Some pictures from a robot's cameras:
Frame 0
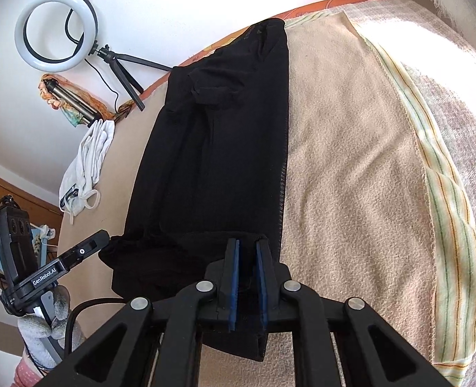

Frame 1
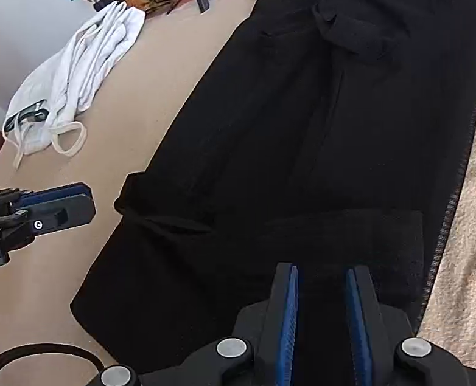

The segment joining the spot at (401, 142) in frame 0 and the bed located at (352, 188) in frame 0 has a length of 2.1 inches.
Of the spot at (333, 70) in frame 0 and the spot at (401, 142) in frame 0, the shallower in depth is the spot at (401, 142) in frame 0.
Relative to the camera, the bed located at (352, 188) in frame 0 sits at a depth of 5.0 inches.
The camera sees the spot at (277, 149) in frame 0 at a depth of 6.4 inches.
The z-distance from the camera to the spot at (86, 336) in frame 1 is 9.6 inches.
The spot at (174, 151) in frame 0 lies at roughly 9.9 inches from the camera.
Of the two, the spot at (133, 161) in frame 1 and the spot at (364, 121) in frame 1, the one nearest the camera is the spot at (364, 121) in frame 1.
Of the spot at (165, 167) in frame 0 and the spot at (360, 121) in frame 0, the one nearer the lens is the spot at (360, 121) in frame 0.
